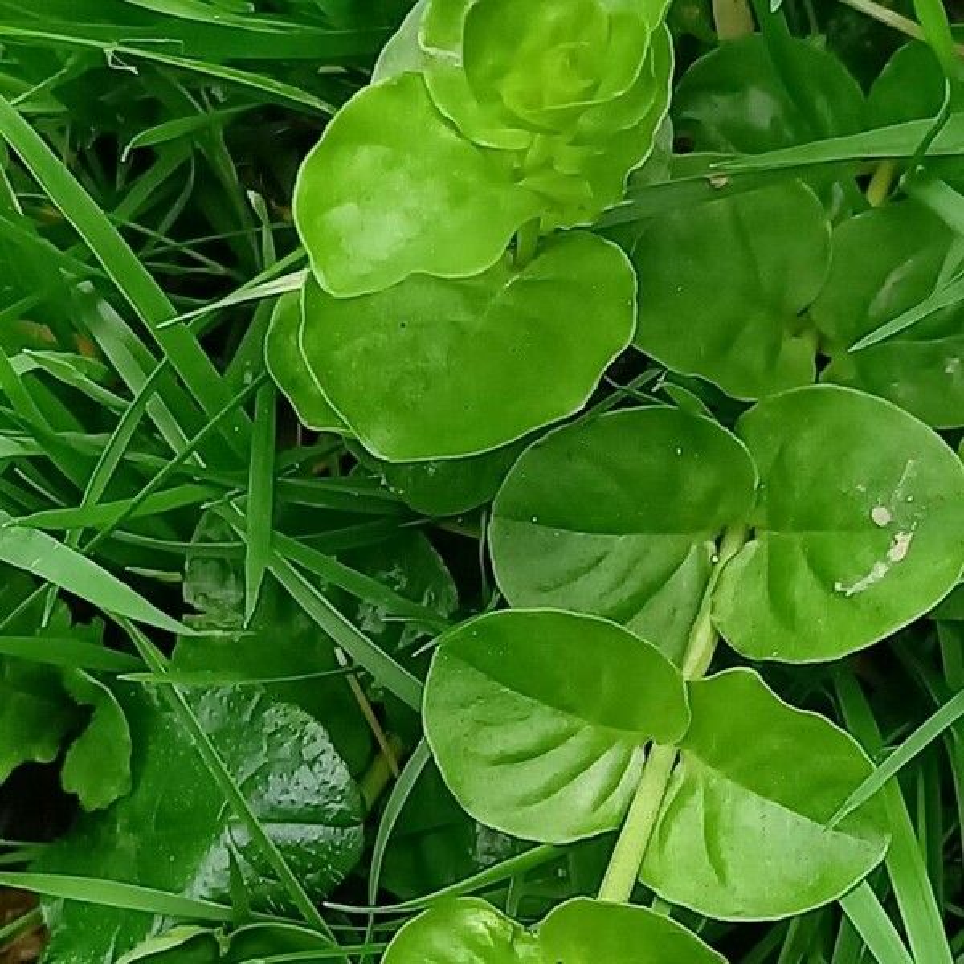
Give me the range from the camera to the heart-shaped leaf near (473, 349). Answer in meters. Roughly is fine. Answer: approximately 0.19 meters
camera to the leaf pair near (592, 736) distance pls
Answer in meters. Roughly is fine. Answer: approximately 0.19 meters
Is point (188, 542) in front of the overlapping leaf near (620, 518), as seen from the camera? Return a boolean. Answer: false
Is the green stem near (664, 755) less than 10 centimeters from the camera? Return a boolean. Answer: false
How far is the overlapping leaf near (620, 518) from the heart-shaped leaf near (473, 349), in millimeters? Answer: approximately 21 millimeters
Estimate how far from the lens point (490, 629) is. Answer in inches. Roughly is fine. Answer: approximately 7 inches
